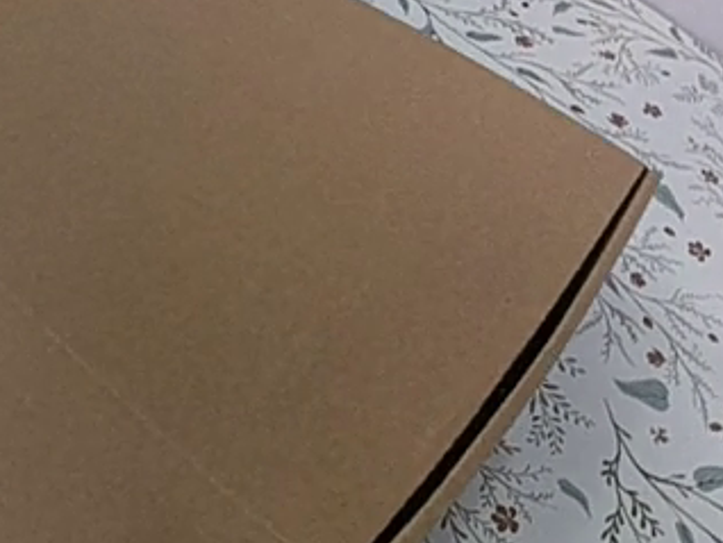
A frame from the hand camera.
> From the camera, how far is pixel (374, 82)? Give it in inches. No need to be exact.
10 in
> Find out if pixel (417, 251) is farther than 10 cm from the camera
yes
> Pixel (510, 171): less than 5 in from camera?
no
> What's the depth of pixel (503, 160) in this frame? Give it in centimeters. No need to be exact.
24 cm
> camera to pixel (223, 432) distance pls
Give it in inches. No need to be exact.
7 in
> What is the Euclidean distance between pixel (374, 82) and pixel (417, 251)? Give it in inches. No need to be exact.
3 in
